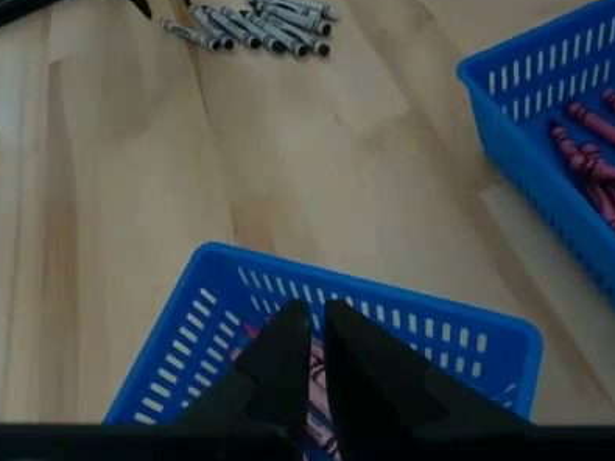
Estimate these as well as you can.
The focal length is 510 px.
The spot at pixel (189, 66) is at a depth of 42.0 centimeters.
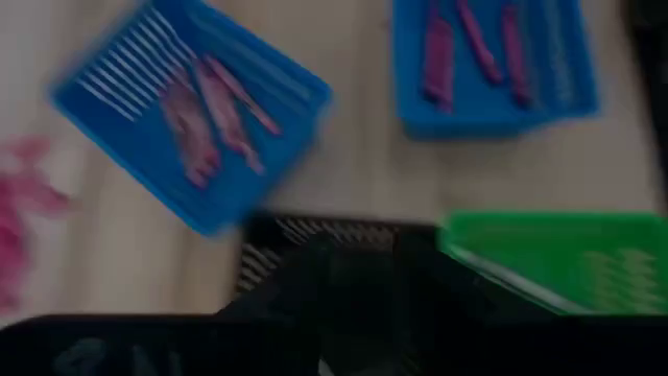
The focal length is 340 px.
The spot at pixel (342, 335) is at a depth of 22.0 centimeters.
